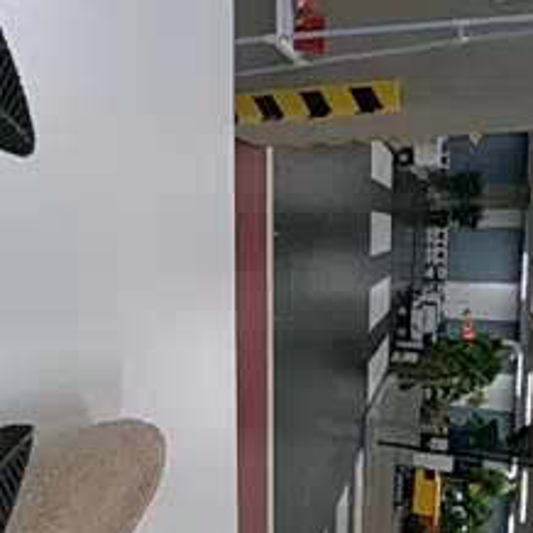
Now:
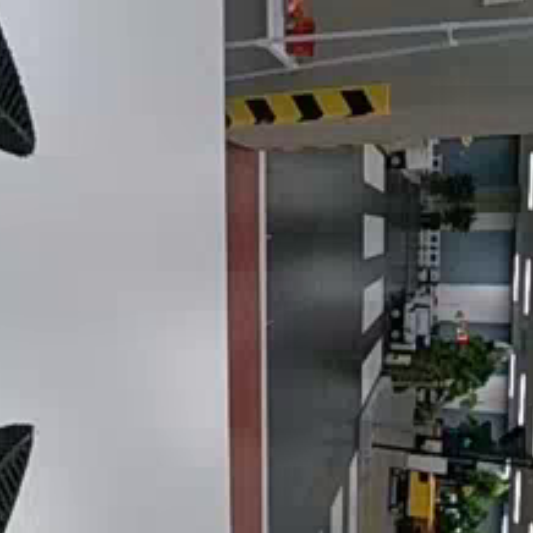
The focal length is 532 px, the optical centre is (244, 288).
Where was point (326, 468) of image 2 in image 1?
[332, 466]
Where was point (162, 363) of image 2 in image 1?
[168, 364]
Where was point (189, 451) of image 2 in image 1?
[195, 453]
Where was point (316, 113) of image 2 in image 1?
[324, 110]
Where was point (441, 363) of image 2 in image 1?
[447, 360]
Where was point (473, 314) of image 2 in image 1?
[480, 311]
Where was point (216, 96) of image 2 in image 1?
[224, 95]
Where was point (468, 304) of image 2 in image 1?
[475, 302]
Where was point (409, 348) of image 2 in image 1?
[416, 346]
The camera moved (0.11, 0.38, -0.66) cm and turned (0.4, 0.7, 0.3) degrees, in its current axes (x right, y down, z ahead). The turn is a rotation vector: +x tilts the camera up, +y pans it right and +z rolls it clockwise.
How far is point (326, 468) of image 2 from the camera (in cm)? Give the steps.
Same point in image 1: (332, 466)
Lens distortion: small
With the camera's turn undone = (332, 466) rotated by (-0.4, -0.7, -0.3) degrees = (326, 469)
Disparity in y = 469 - 468 = 1 px, too small to triangulate
Depth ≈ 491.6 cm
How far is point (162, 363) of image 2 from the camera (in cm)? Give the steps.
Same point in image 1: (168, 364)
Lens distortion: small
With the camera's turn undone = (168, 364) rotated by (-0.4, -0.7, -0.3) degrees = (162, 368)
Disparity in y = 368 - 363 = 5 px, too small to triangulate
Depth ≈ 44.0 cm
